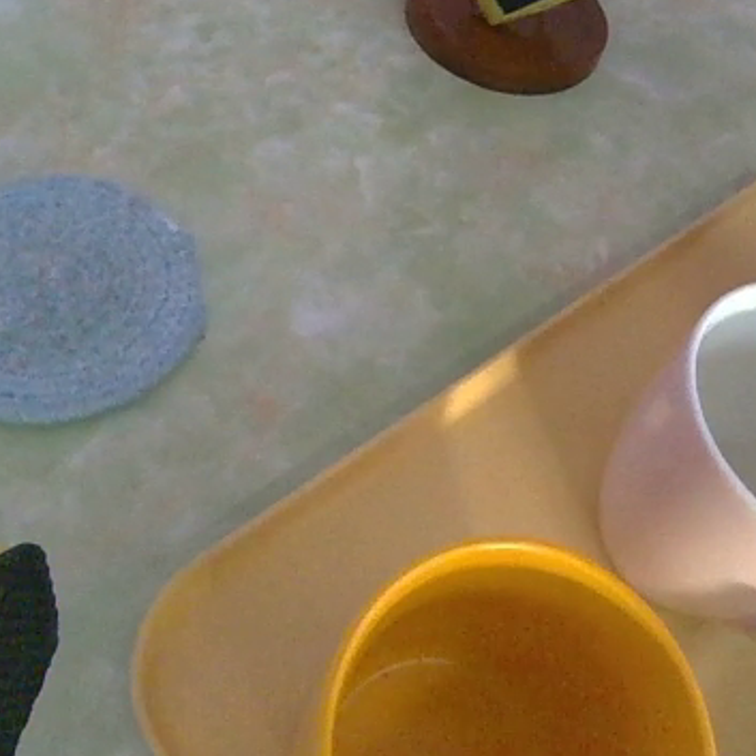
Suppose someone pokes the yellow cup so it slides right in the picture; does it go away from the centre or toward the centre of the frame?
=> away from the centre
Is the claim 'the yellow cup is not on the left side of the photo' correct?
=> yes
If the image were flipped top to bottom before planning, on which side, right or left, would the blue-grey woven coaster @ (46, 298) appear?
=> left
